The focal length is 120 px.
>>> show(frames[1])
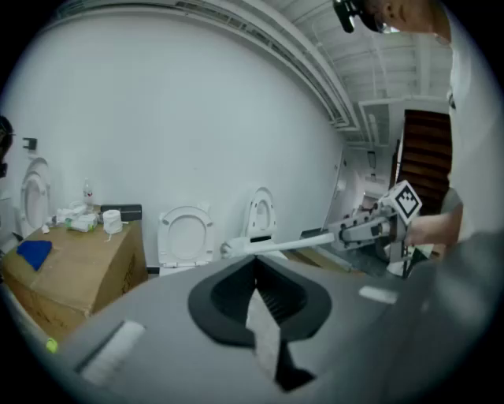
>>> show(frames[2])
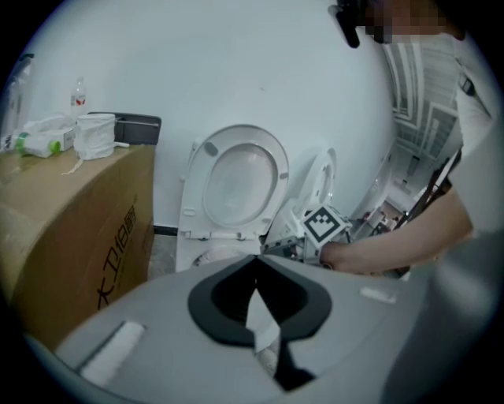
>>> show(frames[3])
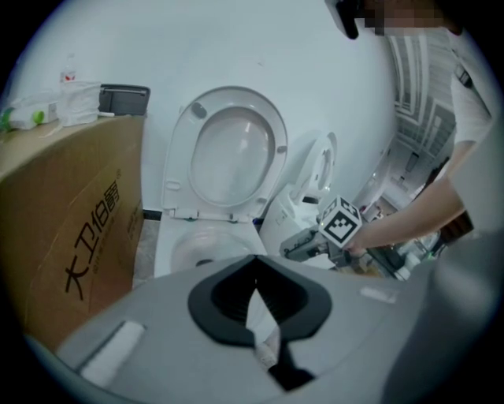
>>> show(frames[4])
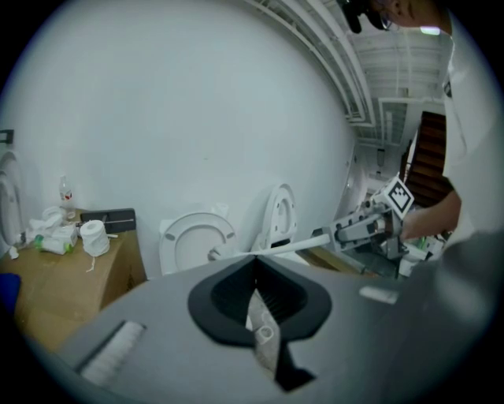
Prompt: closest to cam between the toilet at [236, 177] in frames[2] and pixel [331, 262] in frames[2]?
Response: pixel [331, 262] in frames[2]

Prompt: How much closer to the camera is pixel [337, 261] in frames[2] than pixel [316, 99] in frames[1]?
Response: 138.9 cm

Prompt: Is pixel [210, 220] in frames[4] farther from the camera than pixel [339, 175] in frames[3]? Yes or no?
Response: no

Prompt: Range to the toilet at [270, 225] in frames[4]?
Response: around 88.3 cm

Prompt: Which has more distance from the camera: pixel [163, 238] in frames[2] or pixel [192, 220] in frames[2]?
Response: pixel [163, 238] in frames[2]

